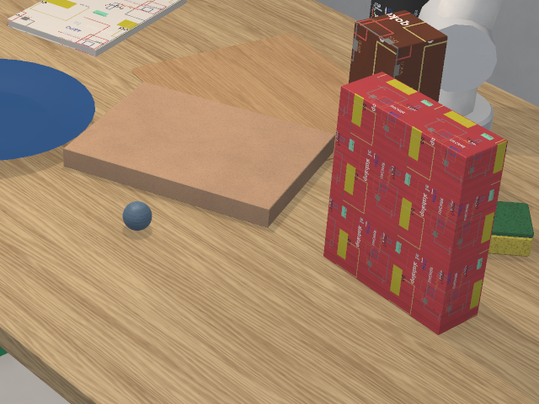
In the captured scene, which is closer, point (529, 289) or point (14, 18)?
point (529, 289)

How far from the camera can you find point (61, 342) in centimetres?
140.5

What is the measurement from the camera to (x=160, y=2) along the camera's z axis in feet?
6.72

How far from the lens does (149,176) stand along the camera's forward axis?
1632 millimetres

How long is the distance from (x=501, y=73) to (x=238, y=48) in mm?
489

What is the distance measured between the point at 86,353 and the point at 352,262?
0.30m

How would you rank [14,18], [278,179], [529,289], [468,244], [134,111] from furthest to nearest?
[14,18], [134,111], [278,179], [529,289], [468,244]

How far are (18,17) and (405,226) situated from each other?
2.514ft

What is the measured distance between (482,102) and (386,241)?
0.40m

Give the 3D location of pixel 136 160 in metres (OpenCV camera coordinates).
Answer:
(-0.150, -0.047, 1.653)

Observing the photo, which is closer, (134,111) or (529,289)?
(529,289)

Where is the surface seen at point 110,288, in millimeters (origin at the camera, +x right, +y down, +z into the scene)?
(-160, 87, 1486)

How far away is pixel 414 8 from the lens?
186.4 cm

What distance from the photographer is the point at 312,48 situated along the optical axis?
1.98 metres

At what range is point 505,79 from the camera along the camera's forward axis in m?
2.25

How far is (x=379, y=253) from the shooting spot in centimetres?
148.6

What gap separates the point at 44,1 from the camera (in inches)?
79.87
